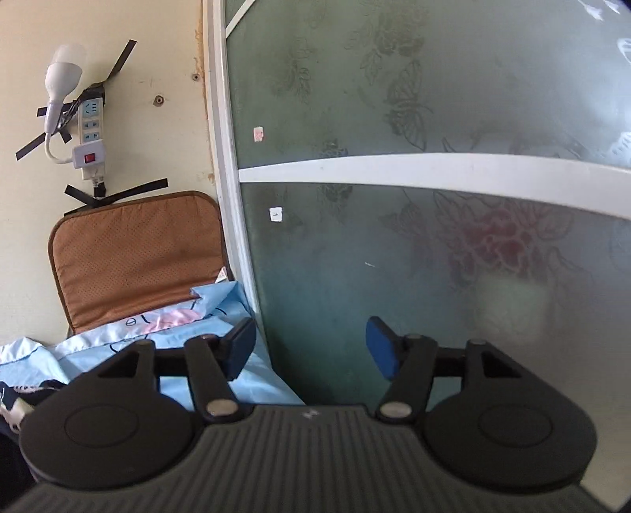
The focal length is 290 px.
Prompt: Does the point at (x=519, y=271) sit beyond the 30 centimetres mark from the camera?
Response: nope

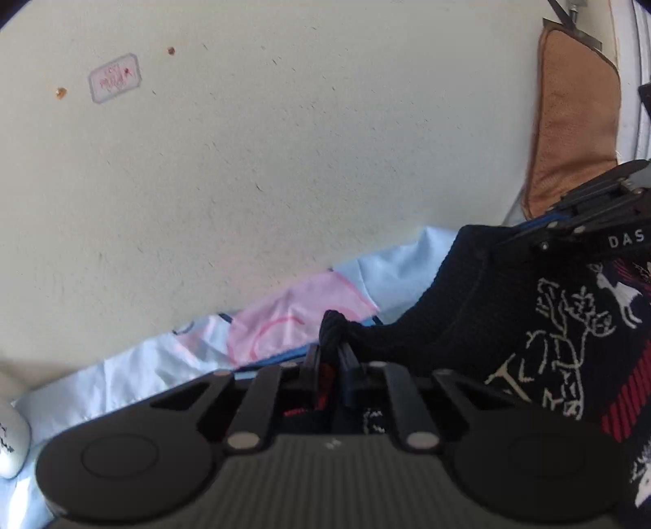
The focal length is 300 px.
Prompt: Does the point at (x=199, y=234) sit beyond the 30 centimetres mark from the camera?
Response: nope

